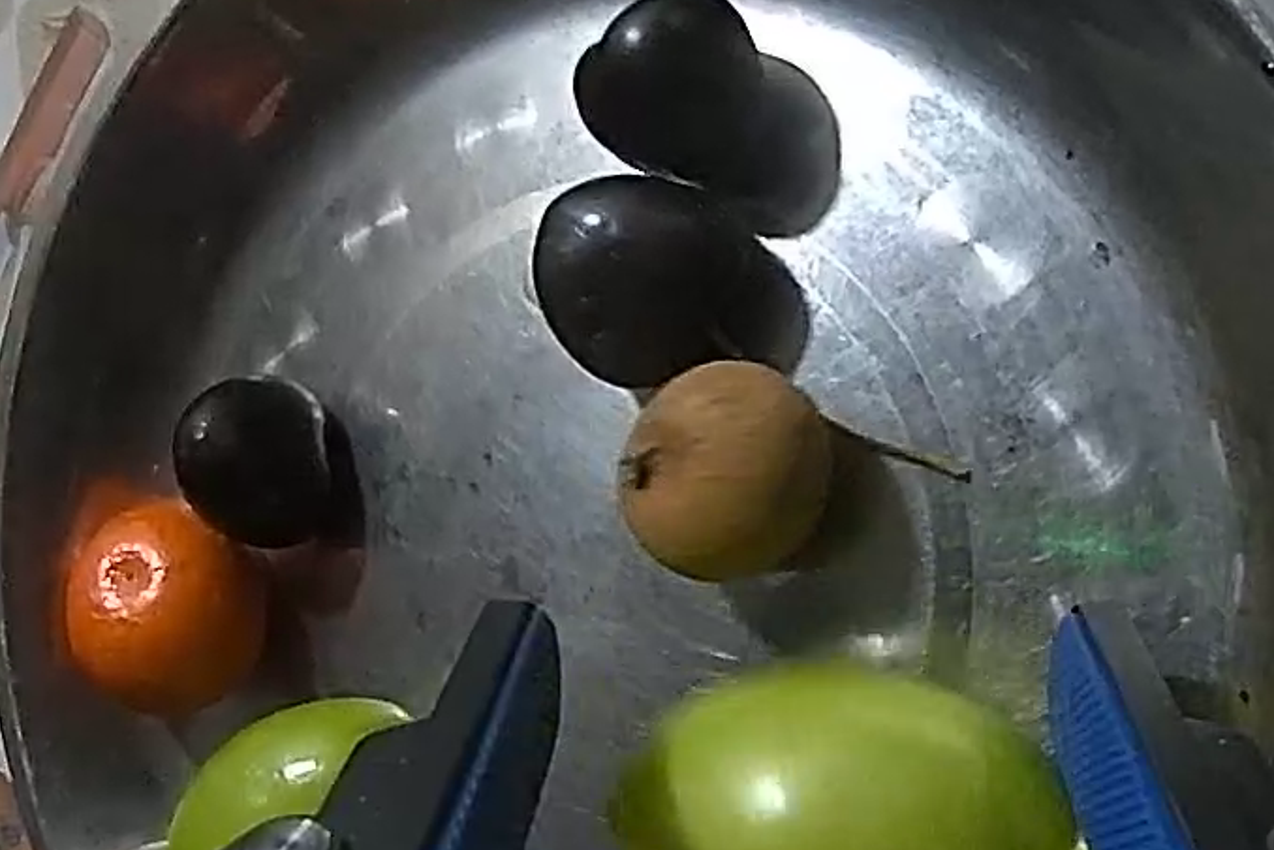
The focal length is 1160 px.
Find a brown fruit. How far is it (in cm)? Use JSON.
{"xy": [722, 478], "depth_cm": 13.1}
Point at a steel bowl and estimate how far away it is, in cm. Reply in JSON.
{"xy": [1130, 256], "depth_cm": 13.7}
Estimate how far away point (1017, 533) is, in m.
0.14
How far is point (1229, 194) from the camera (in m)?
0.12
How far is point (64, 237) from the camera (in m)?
0.18
